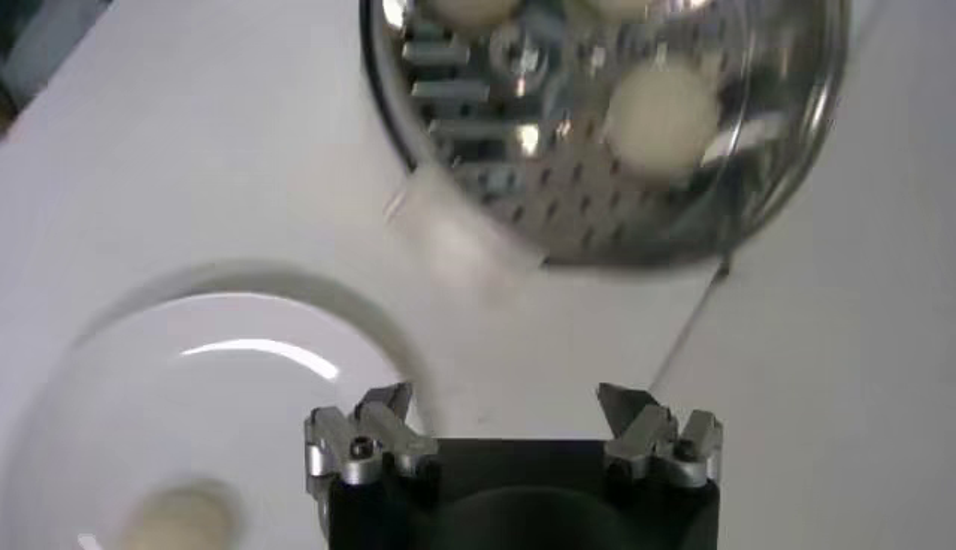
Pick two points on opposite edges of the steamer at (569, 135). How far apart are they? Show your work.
Actual size ≈ 27.2 cm
Edges: (392, 135), (828, 135)
Apparent size = 828 − 392 = 436 px
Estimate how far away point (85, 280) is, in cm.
38.3
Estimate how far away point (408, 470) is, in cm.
14.6
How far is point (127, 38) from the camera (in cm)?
38.2
